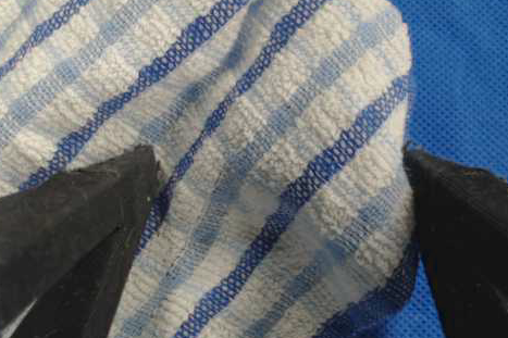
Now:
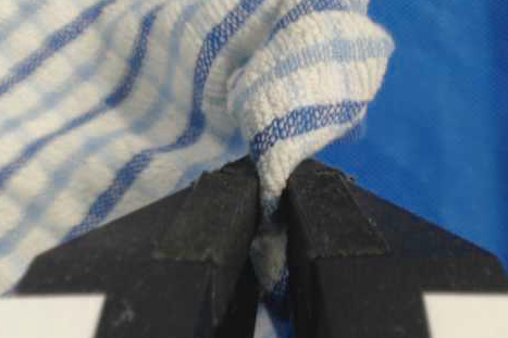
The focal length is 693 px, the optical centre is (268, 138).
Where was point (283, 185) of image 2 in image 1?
moved
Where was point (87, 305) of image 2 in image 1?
moved
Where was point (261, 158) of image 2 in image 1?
moved
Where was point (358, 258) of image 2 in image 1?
on the gripper
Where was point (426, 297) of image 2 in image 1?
moved
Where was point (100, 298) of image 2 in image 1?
moved
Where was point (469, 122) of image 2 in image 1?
[490, 116]
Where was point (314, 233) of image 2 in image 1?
on the gripper
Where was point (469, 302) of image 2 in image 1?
moved
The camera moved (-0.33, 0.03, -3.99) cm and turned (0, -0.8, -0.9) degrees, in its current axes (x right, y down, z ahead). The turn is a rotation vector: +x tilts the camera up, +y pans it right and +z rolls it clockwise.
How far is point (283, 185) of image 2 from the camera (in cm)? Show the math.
Match in image 1: it moved, so can't triangulate
Depth by eye ≈ 12.8 cm
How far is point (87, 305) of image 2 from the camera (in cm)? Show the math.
Match in image 1: it moved, so can't triangulate
Depth by eye ≈ 8.2 cm
